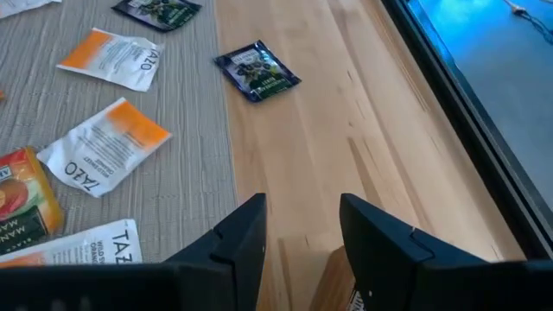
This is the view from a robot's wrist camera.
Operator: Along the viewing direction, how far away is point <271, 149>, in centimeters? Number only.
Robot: 26.6
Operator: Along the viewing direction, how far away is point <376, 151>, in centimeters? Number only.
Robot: 29.1
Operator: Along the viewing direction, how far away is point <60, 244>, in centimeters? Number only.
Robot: 19.0
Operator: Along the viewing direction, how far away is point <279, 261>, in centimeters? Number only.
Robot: 21.9
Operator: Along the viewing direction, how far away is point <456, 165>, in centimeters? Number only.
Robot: 30.3
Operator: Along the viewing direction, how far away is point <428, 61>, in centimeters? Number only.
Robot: 36.4
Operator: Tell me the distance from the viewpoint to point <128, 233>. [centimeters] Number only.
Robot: 20.4
